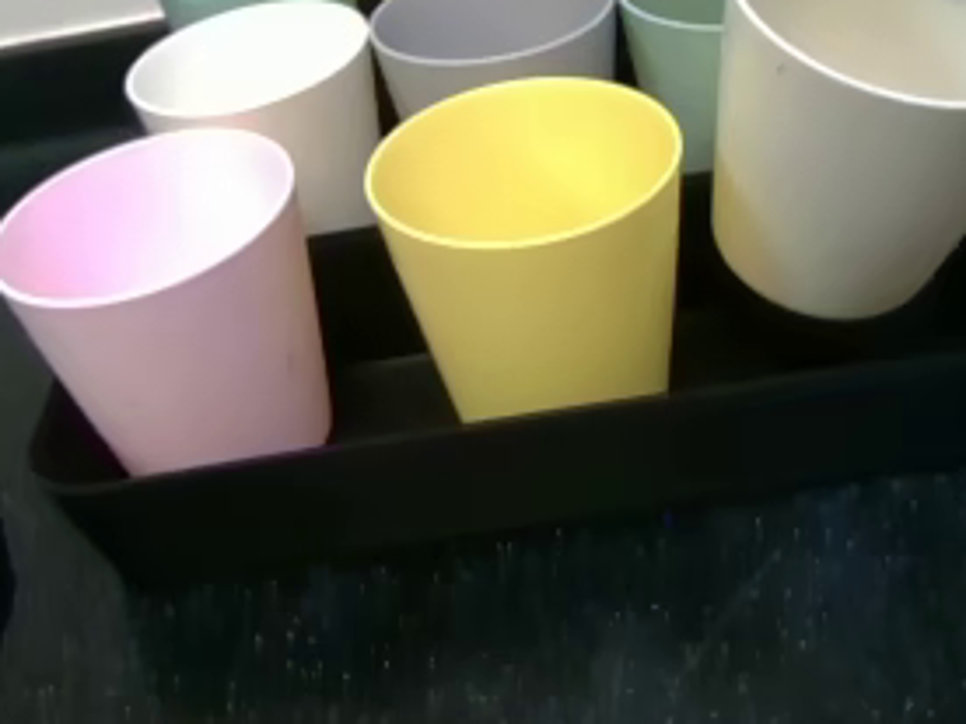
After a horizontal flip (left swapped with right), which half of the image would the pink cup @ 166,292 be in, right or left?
right
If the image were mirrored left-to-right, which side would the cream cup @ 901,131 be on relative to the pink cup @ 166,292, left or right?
left
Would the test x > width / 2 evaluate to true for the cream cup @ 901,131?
yes
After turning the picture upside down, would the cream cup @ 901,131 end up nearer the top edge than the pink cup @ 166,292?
no
